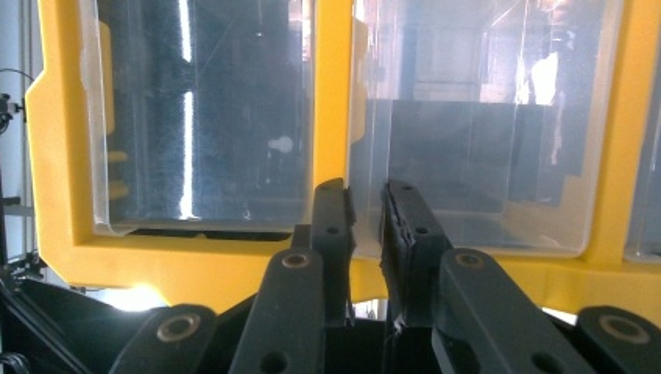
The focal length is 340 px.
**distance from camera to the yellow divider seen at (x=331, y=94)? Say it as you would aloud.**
nine centimetres

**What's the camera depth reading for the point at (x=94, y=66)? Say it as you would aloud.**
twelve centimetres

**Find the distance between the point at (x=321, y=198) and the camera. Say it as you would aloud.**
nine centimetres

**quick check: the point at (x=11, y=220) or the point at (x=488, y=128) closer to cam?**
the point at (x=488, y=128)

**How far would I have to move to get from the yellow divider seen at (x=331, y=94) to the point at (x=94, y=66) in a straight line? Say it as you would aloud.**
nine centimetres

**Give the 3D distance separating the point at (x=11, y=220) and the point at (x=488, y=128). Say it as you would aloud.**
two hundred thirty-six centimetres

